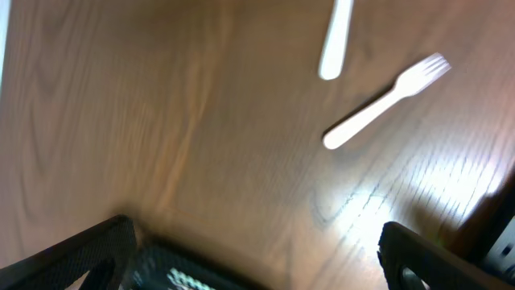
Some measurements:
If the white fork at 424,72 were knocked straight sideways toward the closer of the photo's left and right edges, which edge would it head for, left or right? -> right
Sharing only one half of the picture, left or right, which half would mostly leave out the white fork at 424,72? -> left
